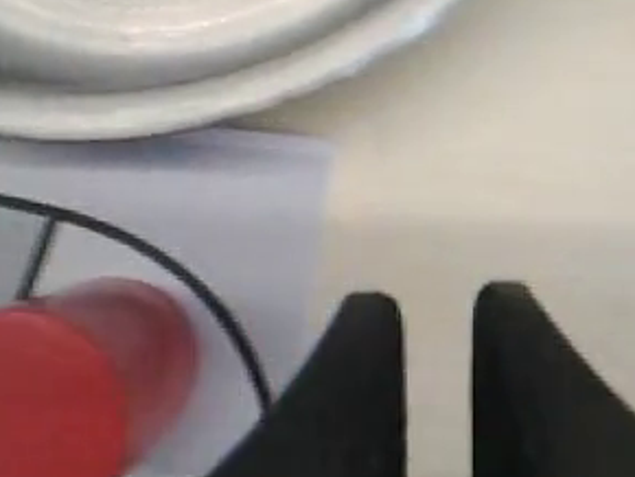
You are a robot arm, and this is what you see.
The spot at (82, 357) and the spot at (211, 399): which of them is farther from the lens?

the spot at (211, 399)

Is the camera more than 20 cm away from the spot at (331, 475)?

no

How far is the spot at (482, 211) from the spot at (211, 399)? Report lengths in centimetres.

6.3 cm

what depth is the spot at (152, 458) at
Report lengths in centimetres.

21.4 cm

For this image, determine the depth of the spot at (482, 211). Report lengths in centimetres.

20.8 cm

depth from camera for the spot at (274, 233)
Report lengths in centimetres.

21.0 cm

